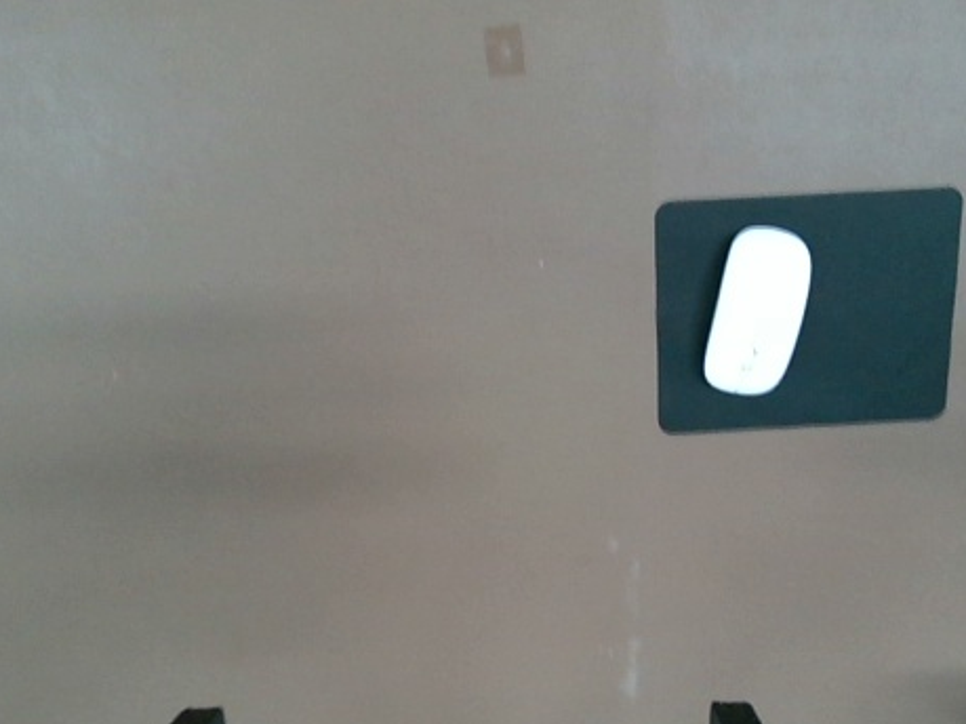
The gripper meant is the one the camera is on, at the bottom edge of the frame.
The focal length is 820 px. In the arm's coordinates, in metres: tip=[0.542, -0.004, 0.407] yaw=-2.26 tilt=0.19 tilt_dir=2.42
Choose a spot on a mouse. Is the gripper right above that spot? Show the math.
Mouse: pixel (767, 266)
Spot straight below the gripper: (512, 333)
Gap right in the image ≈ 0.171 m
Gap up in the image ≈ 0.045 m
Image right, in the arm's axes = (cos(yaw), sin(yaw)) = (cos(-2.26), sin(-2.26)) = (-0.636, -0.772)
Image up, in the arm's axes = (-sin(yaw), cos(yaw)) = (0.772, -0.636)
Move = gap right * image right + gap up * image up = 0.171 * (-0.636, -0.772) + 0.045 * (0.772, -0.636) = (-0.074, -0.161) m
Goal = tip + move = (0.542, -0.004) + (-0.074, -0.161) = (0.468, -0.165) m
Length of the move = sqrt((-0.074)^2 + (-0.161)^2) = 0.177 m
Lined up (within 0.02 m)? 0.177 >= 0.02, so no
